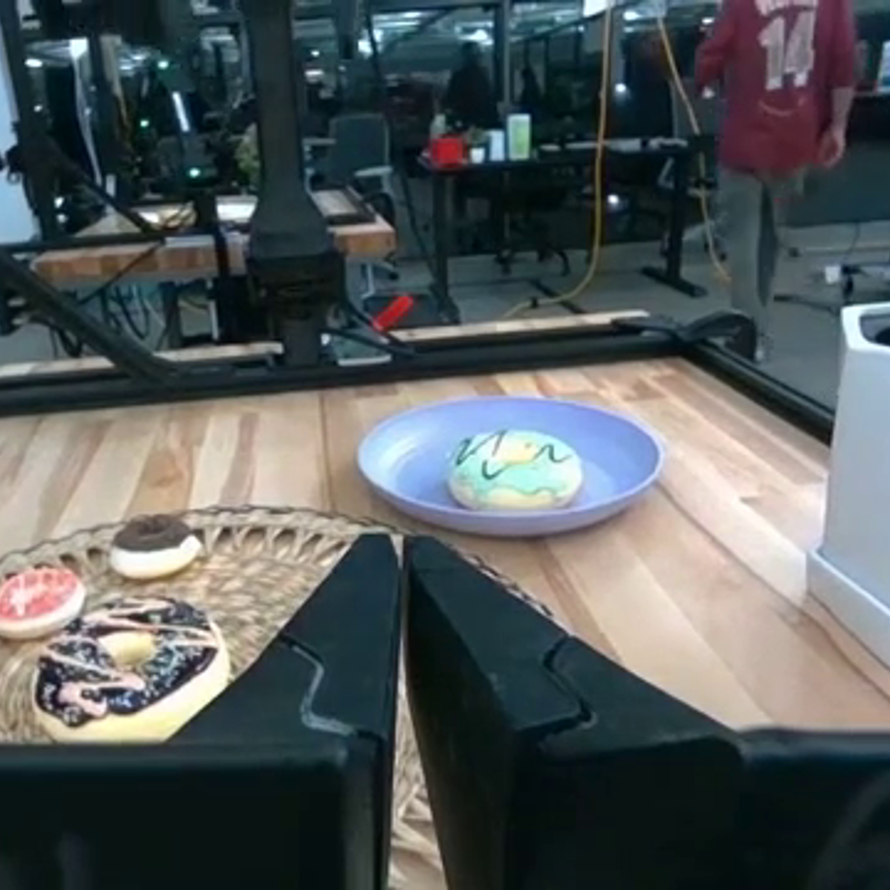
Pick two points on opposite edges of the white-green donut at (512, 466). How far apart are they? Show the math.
Physical size ≈ 7.8 cm
Opposite edges: (451, 470), (579, 470)
Size in pixels = 579 − 451 = 128 px
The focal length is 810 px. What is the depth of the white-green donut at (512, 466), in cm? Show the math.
Depth = focal length × physical size / size in pixels = 810 × 7.8 / 128 = 49.4 cm
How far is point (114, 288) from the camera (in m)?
1.699
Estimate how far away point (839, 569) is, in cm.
37.4
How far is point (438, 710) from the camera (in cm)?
8.5
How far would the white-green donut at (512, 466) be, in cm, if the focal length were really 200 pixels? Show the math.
Depth = focal length × physical size / size in pixels = 200 × 7.8 / 128 = 12.2 cm
